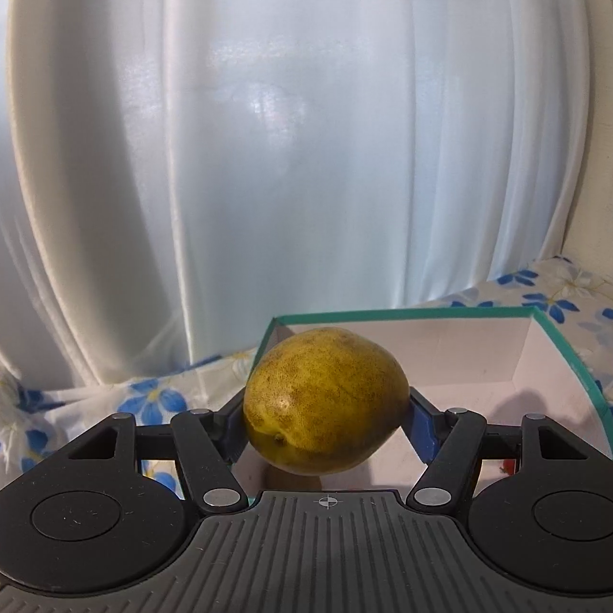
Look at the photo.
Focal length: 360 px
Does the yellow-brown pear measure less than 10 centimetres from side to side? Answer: Yes.
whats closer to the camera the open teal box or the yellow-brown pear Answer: The yellow-brown pear.
